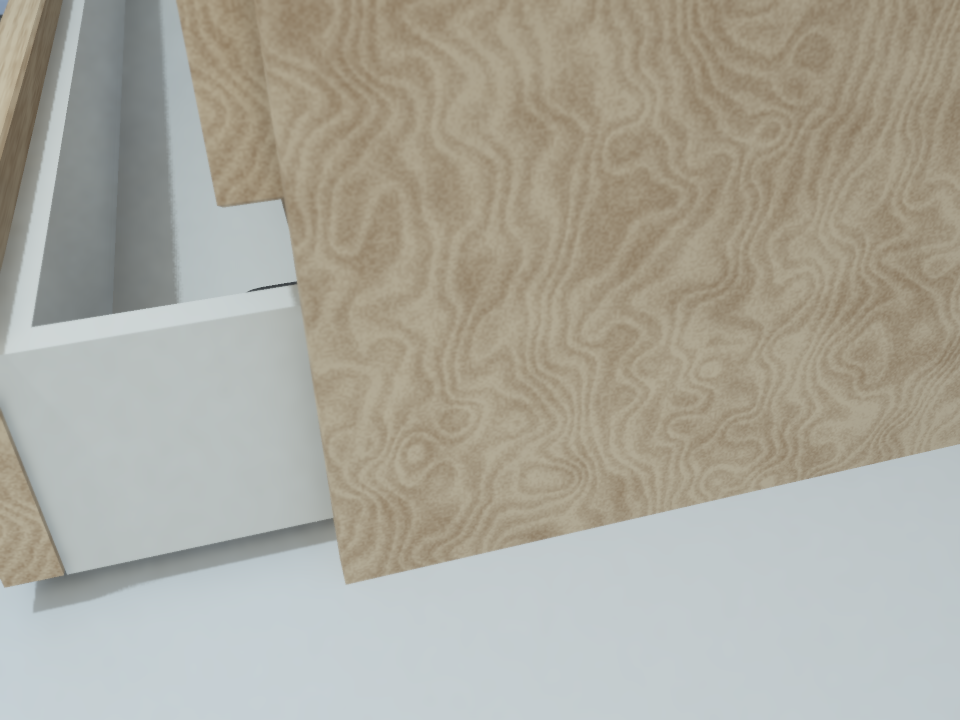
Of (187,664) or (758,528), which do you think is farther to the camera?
(758,528)

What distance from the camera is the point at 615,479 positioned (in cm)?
22.1

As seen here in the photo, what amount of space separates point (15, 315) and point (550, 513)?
12.0 cm

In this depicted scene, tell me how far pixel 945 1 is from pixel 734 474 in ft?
0.363

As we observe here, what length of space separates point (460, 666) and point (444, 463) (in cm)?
4.1

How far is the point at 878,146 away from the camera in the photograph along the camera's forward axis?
0.618 feet

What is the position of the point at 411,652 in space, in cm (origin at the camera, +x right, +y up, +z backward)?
(-1.4, -6.1, -20.1)

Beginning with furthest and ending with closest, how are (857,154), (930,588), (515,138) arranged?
(930,588), (857,154), (515,138)

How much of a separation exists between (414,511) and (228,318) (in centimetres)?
5.8

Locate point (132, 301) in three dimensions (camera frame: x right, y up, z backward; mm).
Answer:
(-106, 18, -294)

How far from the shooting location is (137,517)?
0.207 metres

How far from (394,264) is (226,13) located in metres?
0.049

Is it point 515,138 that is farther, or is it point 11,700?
point 11,700

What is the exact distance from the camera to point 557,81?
162mm

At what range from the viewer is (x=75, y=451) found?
19.3cm

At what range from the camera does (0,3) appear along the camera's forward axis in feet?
1.968

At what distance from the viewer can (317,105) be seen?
0.502ft

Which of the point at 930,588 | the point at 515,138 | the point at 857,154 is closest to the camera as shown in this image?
the point at 515,138

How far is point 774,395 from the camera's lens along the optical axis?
220 mm

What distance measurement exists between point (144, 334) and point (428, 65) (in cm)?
7.5

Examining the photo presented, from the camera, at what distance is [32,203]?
227 millimetres

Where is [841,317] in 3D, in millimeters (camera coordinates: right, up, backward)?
(79, 9, -212)

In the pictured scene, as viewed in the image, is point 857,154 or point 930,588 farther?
point 930,588
